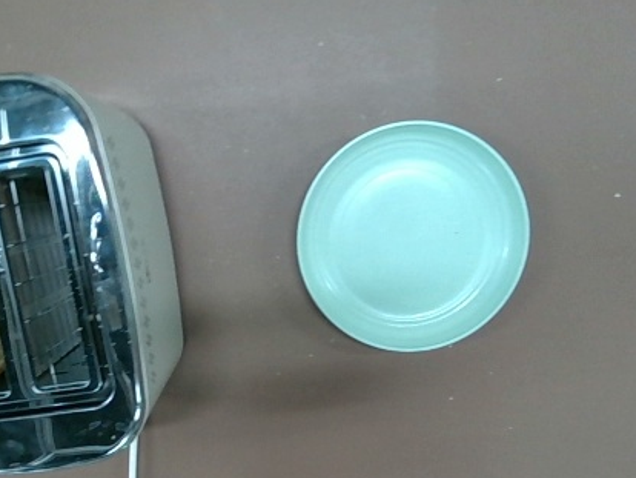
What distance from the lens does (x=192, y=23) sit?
1.701 ft

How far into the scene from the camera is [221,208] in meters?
0.54

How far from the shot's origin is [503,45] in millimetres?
540

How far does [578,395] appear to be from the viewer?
575mm

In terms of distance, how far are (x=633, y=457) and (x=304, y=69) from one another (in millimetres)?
480

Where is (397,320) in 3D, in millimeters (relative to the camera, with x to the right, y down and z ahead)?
(71, 75, 546)

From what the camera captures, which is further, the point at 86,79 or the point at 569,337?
the point at 569,337

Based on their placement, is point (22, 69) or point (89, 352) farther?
point (22, 69)

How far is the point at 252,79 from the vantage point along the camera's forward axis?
526 mm

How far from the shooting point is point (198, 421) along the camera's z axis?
55.2 centimetres

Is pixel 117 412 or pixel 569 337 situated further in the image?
pixel 569 337

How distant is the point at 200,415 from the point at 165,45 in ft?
1.11

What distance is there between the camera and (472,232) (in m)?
0.55

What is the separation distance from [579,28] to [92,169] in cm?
42.7

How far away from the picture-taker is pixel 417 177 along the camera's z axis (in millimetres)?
537

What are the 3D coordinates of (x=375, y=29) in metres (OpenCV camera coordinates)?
(0.047, -0.176, 0.530)

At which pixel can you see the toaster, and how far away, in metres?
(128, 228), 0.375 metres

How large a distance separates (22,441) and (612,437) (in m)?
0.53
